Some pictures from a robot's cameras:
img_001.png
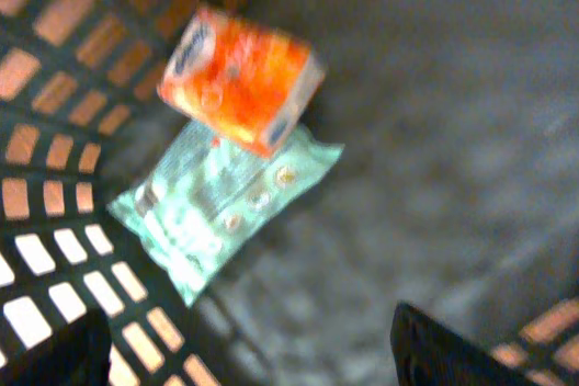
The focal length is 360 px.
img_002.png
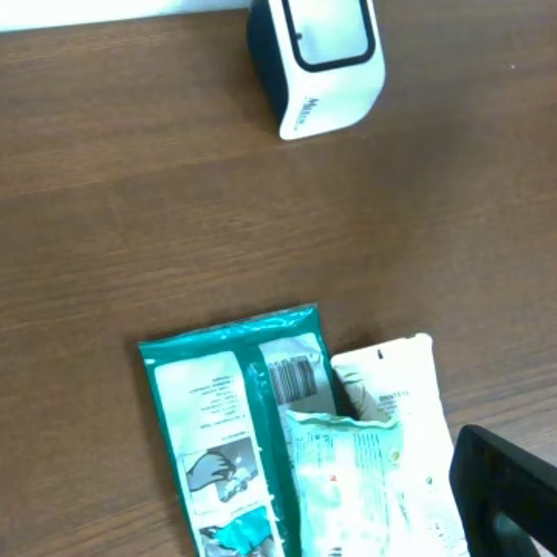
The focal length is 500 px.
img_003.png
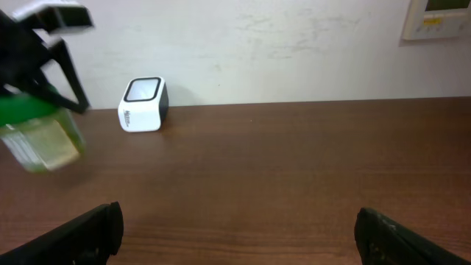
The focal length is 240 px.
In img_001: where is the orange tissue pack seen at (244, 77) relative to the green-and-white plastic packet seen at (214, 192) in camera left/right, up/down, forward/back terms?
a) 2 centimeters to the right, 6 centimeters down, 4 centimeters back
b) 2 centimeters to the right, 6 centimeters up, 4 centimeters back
b
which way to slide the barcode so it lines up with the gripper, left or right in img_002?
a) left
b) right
a
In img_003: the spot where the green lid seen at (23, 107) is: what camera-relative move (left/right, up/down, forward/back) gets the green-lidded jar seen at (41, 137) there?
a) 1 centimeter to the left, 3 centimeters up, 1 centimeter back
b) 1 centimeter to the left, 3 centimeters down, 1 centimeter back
a
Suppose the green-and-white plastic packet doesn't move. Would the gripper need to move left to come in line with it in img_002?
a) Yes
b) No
b
